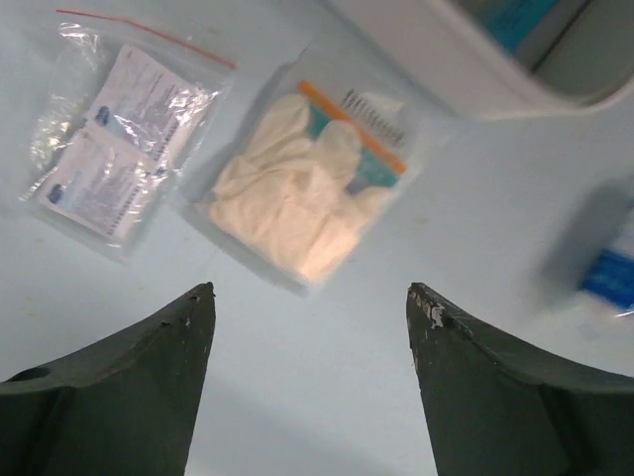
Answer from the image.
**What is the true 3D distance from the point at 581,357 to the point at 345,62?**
10.7 in

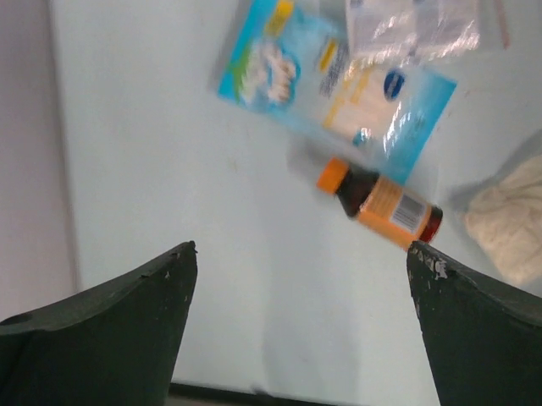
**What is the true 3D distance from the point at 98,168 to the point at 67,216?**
2.6 in

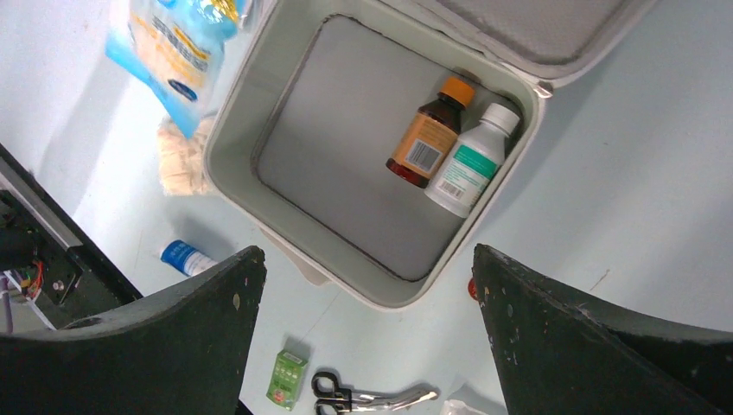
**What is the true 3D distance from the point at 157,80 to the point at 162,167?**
7.8 in

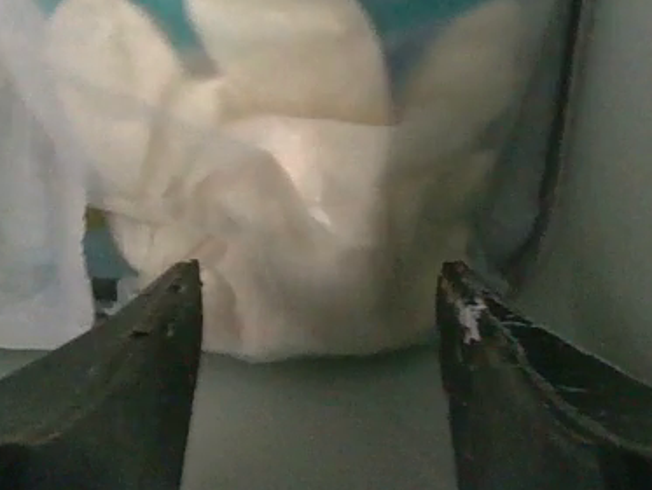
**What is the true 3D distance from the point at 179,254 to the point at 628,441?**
4.1 in

